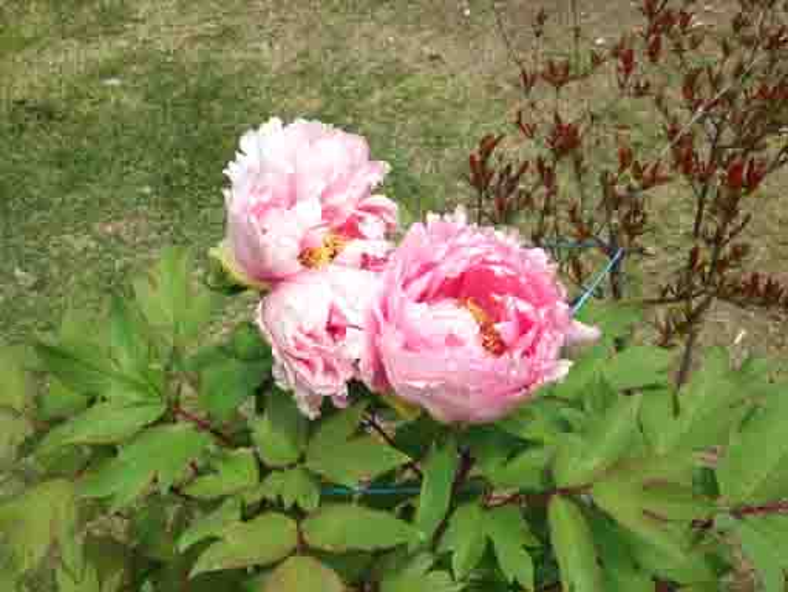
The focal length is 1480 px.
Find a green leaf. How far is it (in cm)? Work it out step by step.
Location: (147, 462)
Edge pixels: (82, 495), (204, 433)
Apparent size = sqrt((204 - 82)^2 + (495 - 433)^2) = 137 px
Physical size: about 9.8 cm
Distance from the camera = focal length * physical size / apparent size = 1480 * 9.8 / 137 = 105.9 cm
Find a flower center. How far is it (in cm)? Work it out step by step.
Location: (485, 328)
Edge pixels: (468, 299), (501, 354)
Apparent size = sqrt((501 - 468)^2 + (354 - 299)^2) = 64 px
Physical size: about 4.5 cm
Distance from the camera = focal length * physical size / apparent size = 1480 * 4.5 / 64 = 104.1 cm
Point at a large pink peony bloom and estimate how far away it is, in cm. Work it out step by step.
Location: (467, 322)
Edge pixels: (368, 328), (597, 331)
Apparent size = sqrt((597 - 368)^2 + (331 - 328)^2) = 229 px
Physical size: about 15.4 cm
Distance from the camera = focal length * physical size / apparent size = 1480 * 15.4 / 229 = 99.5 cm
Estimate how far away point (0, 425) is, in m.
1.15
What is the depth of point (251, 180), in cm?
102.2
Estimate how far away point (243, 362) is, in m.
1.08
